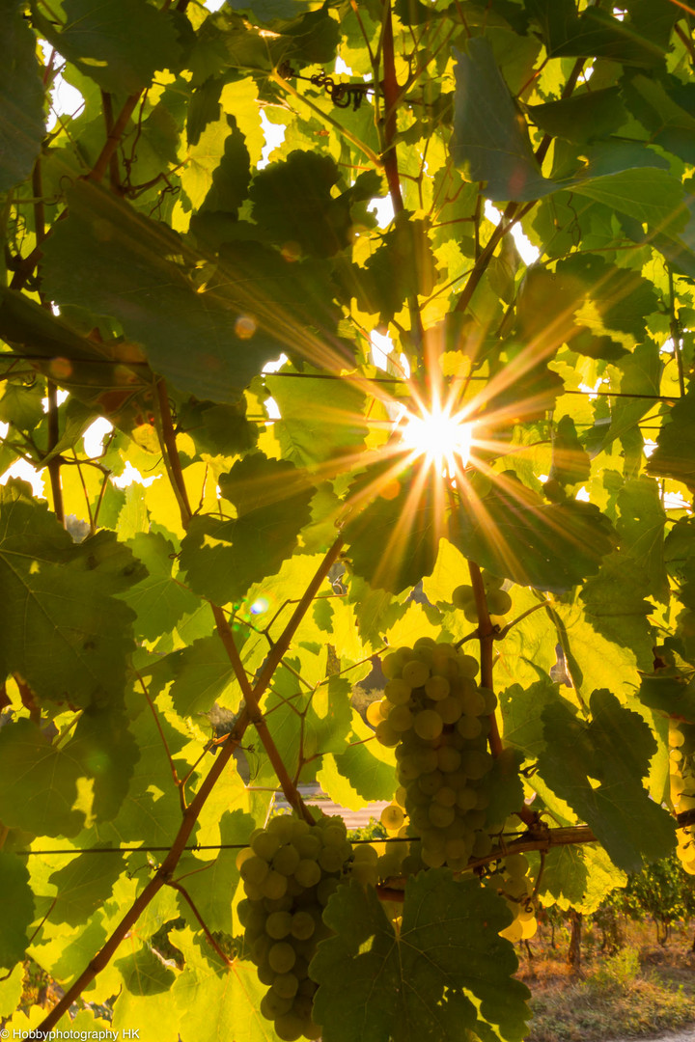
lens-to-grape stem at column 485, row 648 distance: 0.80 m.
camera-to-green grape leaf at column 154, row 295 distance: 0.60 m.
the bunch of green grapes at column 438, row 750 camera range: 0.78 m.
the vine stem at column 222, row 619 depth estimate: 0.80 m.
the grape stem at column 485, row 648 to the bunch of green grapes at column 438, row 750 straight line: 0.08 m.
